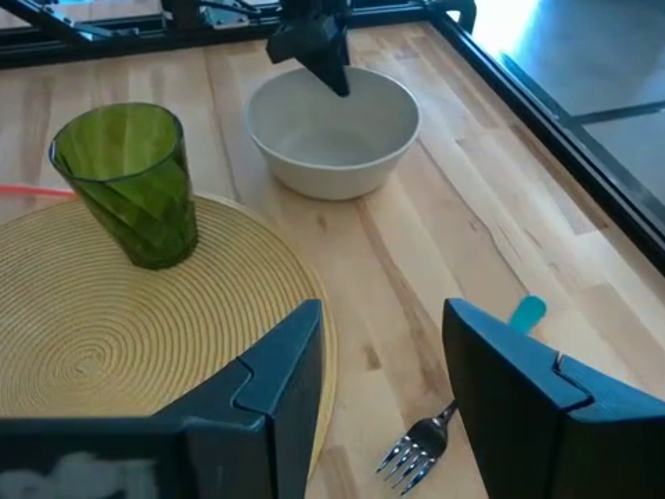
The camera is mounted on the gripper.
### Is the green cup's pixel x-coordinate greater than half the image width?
no

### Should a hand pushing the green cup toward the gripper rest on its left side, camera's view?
yes

